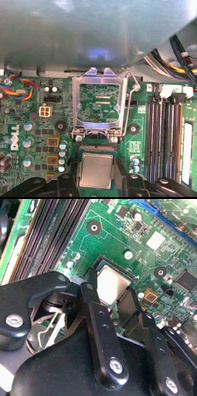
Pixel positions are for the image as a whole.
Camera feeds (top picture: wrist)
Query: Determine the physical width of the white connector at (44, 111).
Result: 1.2 cm
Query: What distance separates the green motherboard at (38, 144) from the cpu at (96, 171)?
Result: 6.4 cm
